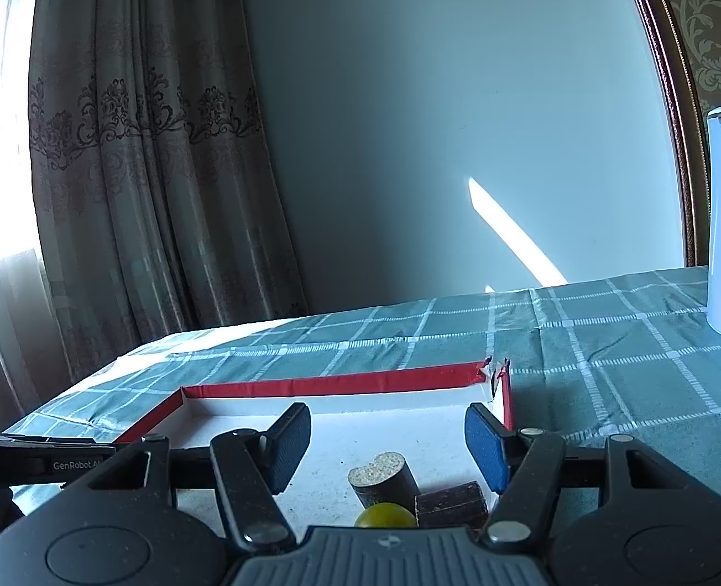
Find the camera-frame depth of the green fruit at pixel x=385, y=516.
About 17.8 cm from the camera.
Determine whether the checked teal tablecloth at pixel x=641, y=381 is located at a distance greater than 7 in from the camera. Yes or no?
yes
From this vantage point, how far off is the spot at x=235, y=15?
About 124.3 cm from the camera.
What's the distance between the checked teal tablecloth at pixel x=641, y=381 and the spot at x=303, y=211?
About 123.5 cm apart.
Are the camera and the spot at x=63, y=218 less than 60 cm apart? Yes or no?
no
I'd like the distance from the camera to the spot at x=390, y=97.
That's 110.6 cm.
